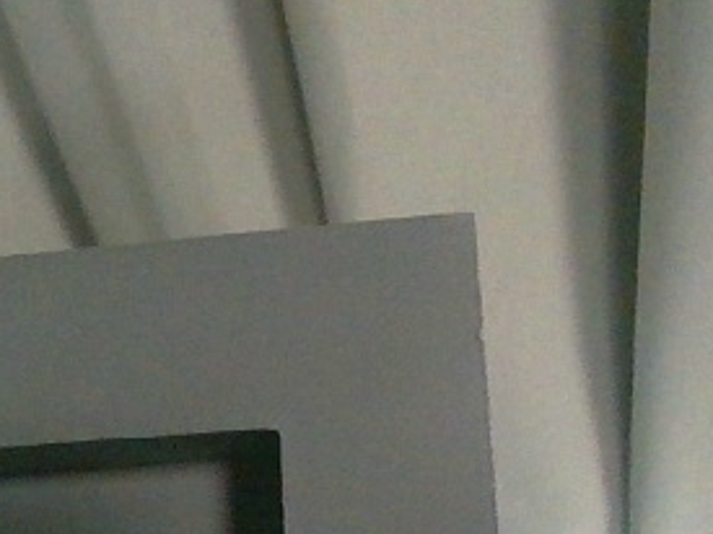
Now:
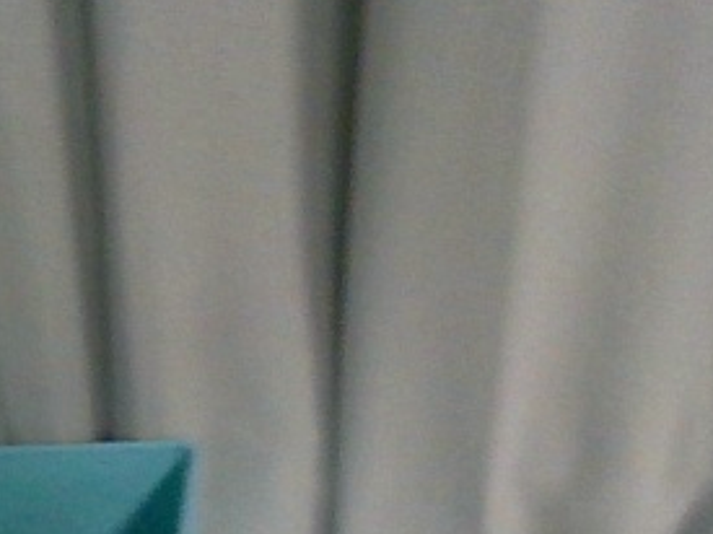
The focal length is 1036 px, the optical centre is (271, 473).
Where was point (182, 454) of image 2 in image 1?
out of view
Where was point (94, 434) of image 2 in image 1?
hidden
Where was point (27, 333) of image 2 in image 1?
hidden
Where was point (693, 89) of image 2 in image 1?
out of view
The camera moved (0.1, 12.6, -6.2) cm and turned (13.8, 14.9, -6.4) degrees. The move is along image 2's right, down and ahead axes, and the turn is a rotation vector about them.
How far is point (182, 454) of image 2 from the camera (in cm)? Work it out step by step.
Same point in image 1: out of view, so can't triangulate
Depth ≈ 51.5 cm
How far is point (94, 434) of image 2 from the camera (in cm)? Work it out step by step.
Same point in image 1: hidden, so can't triangulate
Depth ≈ 53.1 cm
